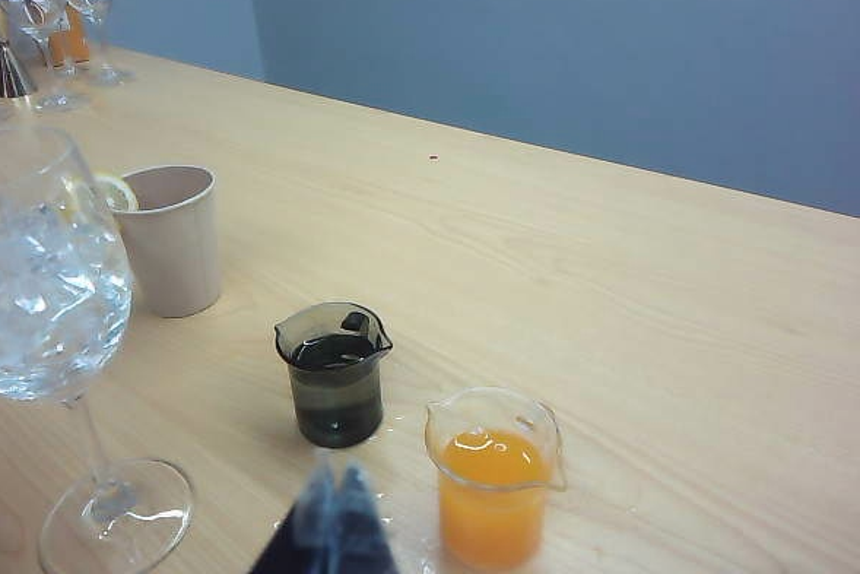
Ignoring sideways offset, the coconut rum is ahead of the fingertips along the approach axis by 0.213 m.
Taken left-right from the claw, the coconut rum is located 0.031 m to the left.
